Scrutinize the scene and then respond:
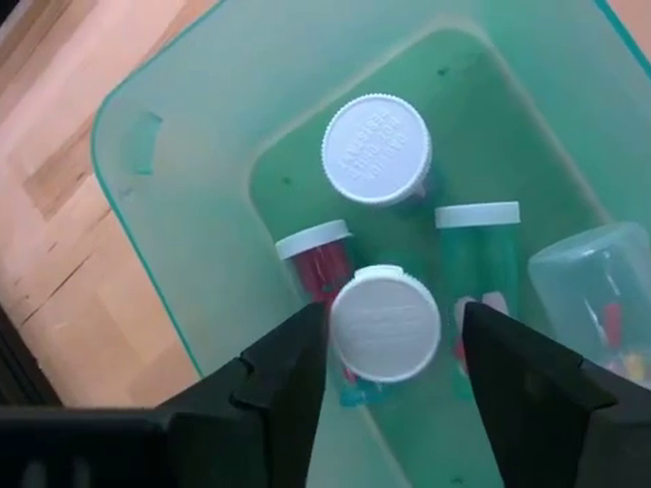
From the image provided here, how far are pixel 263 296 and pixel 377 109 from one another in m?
0.11

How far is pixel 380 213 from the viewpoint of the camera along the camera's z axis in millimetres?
174

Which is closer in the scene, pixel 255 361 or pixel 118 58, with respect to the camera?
pixel 255 361

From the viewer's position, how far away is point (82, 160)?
0.23 meters

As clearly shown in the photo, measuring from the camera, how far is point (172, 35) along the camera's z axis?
8.22 inches

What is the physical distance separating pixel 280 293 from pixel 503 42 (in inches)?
5.23

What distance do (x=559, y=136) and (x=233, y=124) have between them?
13.3 cm

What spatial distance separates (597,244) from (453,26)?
9.9cm

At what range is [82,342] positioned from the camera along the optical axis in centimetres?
22.7

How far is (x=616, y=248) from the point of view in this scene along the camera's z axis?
120mm

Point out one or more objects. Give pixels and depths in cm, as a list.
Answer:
- teal bin (159,204): 21.1 cm
- upright white-capped medicine bottle (387,326): 11.0 cm

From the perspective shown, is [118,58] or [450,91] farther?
[118,58]

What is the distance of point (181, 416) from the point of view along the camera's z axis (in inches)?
1.44

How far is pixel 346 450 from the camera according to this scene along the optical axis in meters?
0.18

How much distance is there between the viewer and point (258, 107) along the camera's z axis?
0.19m

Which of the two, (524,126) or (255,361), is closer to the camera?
(255,361)

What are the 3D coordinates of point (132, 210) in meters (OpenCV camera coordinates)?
(-0.091, -0.016, 0.216)

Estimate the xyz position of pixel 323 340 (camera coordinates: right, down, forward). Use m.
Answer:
(0.000, 0.020, 0.093)
